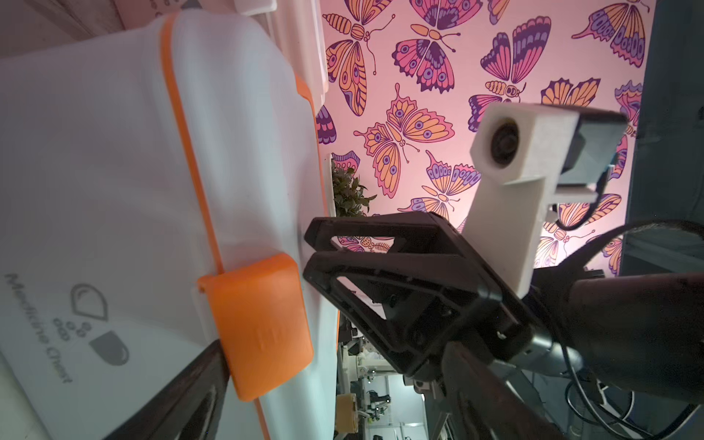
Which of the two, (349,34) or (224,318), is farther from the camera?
(349,34)

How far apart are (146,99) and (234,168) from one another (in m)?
0.030

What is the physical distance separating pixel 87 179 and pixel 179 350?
0.070 meters

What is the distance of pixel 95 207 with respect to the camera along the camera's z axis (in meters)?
0.089

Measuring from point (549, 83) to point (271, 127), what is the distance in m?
0.799

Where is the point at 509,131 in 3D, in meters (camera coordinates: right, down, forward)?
(0.078, -0.037, 0.113)

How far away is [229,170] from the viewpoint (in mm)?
83

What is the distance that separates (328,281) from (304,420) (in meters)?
0.061

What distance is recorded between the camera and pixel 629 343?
12.3 cm

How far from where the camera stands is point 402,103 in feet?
2.064

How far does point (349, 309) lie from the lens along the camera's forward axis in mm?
130

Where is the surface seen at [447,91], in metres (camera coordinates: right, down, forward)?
(0.270, -0.294, 0.619)

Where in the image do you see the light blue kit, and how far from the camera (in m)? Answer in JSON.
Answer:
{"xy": [96, 171], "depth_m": 0.084}

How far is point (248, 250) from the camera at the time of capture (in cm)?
9.2

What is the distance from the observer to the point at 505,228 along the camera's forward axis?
12.6 cm

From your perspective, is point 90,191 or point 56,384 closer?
point 90,191

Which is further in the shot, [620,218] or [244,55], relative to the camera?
[620,218]

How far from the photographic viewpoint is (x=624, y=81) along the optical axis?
1.966ft
